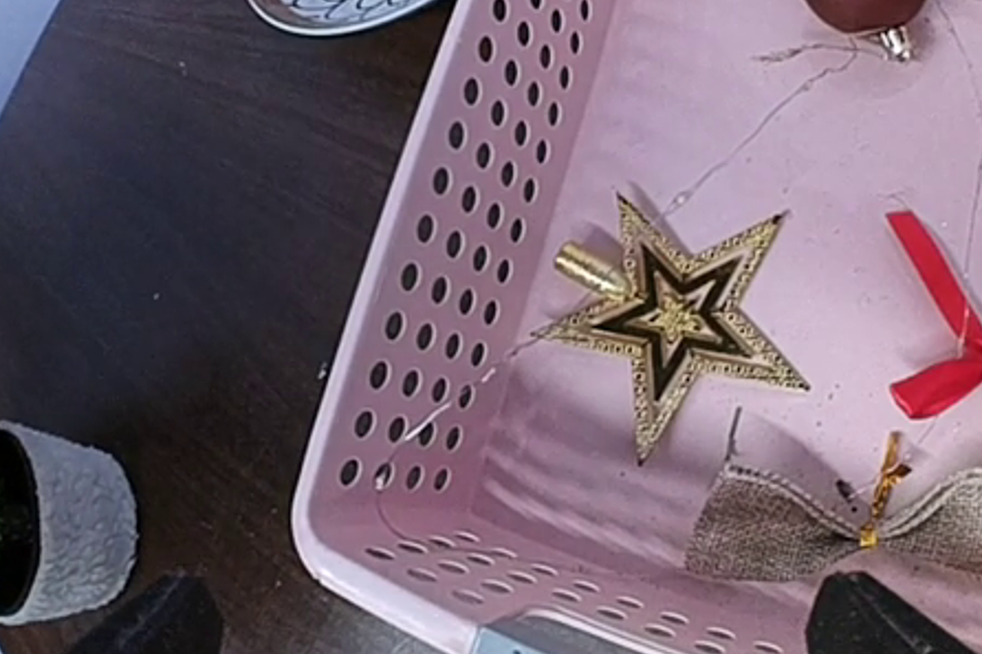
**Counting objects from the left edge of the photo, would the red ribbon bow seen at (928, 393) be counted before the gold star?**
No

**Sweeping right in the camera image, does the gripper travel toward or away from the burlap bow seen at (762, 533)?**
Toward

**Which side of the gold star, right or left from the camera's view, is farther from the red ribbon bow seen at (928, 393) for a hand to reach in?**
Left

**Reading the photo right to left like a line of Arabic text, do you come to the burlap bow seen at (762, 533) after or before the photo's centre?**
Before

